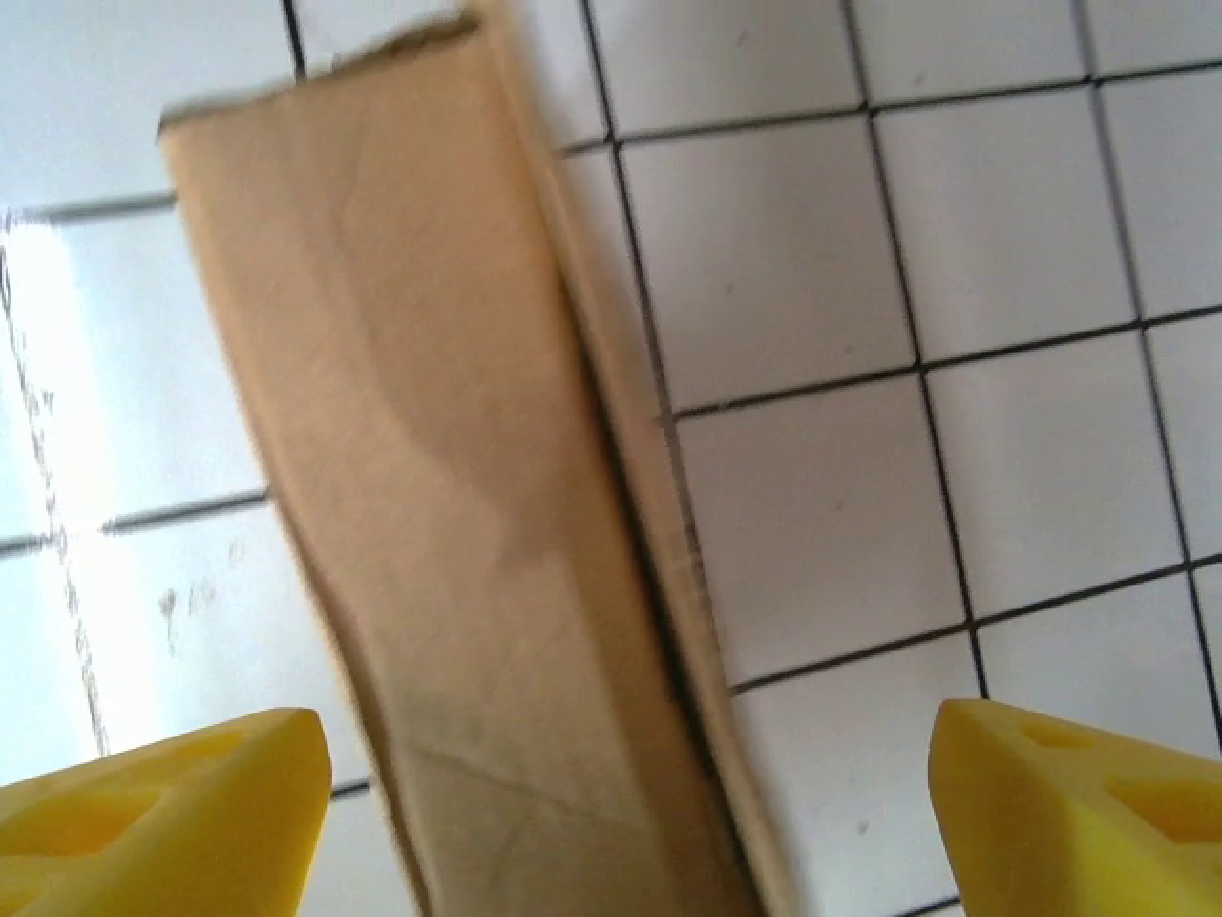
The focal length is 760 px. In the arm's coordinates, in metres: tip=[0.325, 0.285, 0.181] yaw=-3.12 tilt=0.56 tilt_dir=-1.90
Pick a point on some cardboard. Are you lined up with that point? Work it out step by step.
Cardboard: at (426, 335)
Spot straight below the gripper: (609, 720)
Offset right in the picture ≈ -0.024 m
Offset up in the picture ≈ 0.053 m
Picture right, in the arm's axes = (cos(yaw), sin(yaw)) = (cos(-3.12), sin(-3.12)) = (-1.000, -0.022)
Picture up, in the arm's axes = (-sin(yaw), cos(yaw)) = (0.022, -1.000)
Move = offset right × picture right + offset up × picture up = -0.024 × (-1.000, -0.022) + 0.053 × (0.022, -1.000) = (0.025, -0.052) m
Target = tip + move = (0.325, 0.285) + (0.025, -0.052) = (0.350, 0.233) m
Distance to move = √(0.025² + (-0.052)²) = 0.058 m
Lined up (within 0.02 m)? 0.058 ≥ 0.02, so no
